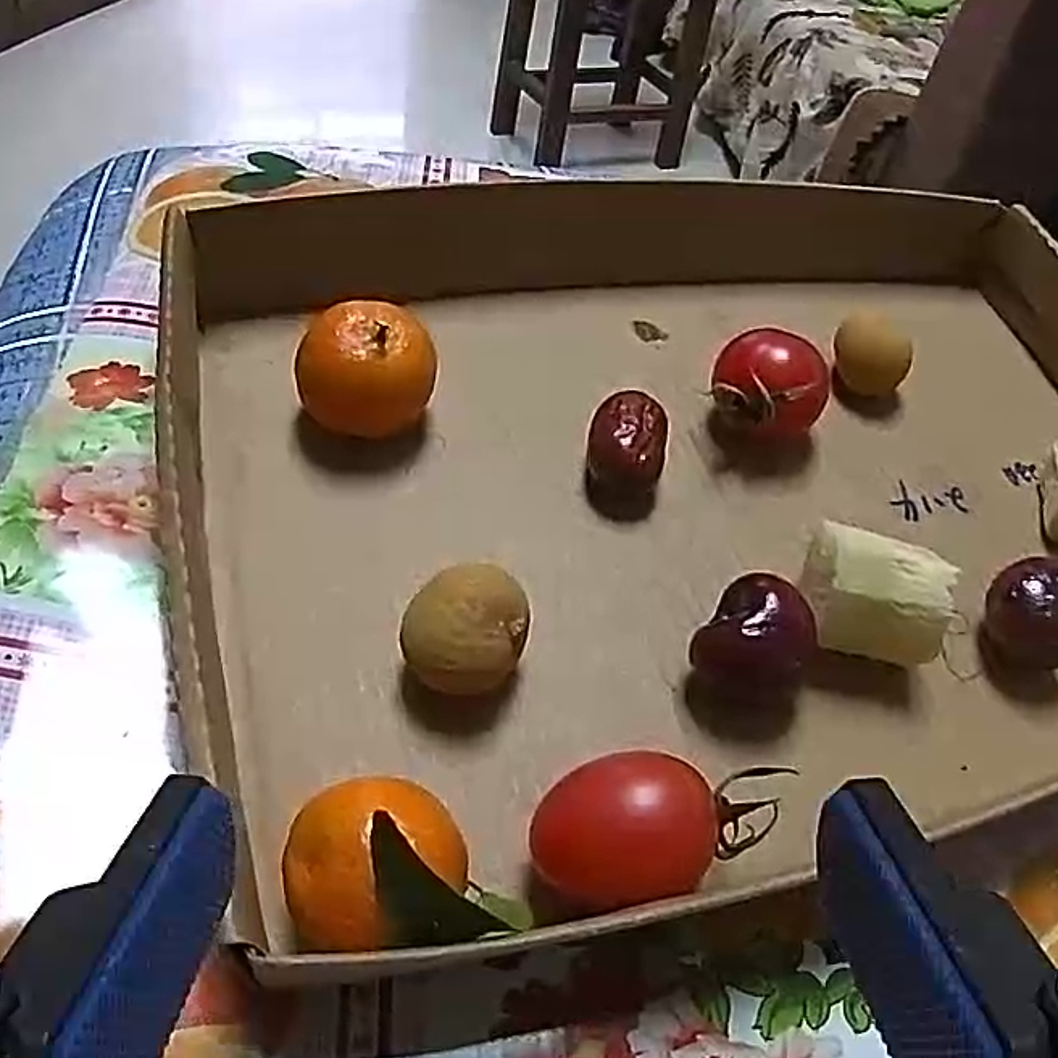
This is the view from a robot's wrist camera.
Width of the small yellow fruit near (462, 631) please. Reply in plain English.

Maybe 2.6 centimeters.

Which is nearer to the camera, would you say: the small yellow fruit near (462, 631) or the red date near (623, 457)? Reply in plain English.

The small yellow fruit, by the look of it.

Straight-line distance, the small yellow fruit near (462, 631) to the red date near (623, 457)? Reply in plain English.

My estimate is 7.0 centimeters.

